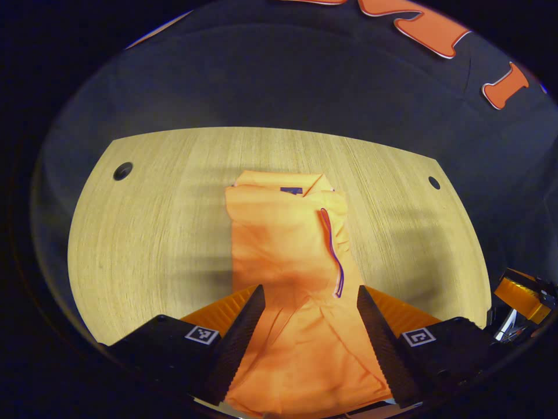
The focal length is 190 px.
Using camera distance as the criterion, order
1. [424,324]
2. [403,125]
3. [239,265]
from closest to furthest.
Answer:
[424,324] → [239,265] → [403,125]

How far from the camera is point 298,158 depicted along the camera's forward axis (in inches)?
14.91

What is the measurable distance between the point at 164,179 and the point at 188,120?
17.5 centimetres

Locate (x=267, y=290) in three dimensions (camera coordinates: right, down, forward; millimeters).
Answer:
(-21, 129, 240)

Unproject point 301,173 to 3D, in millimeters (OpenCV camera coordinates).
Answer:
(41, -77, 345)

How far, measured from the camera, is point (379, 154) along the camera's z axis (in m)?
0.422

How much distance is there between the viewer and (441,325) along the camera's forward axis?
0.162 ft

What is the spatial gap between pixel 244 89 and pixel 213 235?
1.093 feet

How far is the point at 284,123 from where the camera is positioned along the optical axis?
0.417m

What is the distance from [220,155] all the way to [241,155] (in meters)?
0.048

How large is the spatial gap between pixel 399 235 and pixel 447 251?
0.575ft

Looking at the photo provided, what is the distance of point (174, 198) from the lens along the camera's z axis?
31.8 cm

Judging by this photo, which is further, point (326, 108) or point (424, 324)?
point (326, 108)

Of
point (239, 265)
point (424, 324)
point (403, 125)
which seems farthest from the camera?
point (403, 125)

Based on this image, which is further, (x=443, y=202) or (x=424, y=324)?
(x=443, y=202)

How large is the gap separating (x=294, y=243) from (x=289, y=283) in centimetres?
6.7

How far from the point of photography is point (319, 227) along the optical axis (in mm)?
270

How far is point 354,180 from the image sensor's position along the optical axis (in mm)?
366

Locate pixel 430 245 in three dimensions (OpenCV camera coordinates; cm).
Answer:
(33.2, 9.1, 30.5)

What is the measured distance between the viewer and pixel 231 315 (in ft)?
0.334

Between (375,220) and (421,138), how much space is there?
326 millimetres

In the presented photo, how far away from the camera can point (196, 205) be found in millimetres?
313
